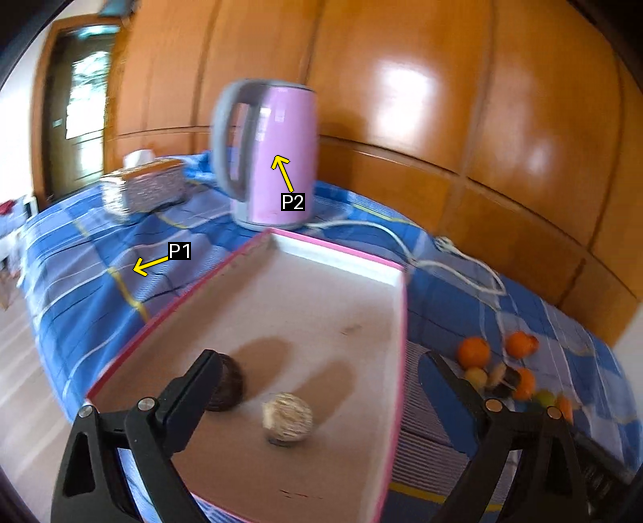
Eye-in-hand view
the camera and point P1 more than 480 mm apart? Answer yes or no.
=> No.
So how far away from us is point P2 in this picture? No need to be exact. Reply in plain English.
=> Roughly 325 mm from the viewpoint.
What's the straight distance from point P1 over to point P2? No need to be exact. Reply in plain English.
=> 249 mm or so.
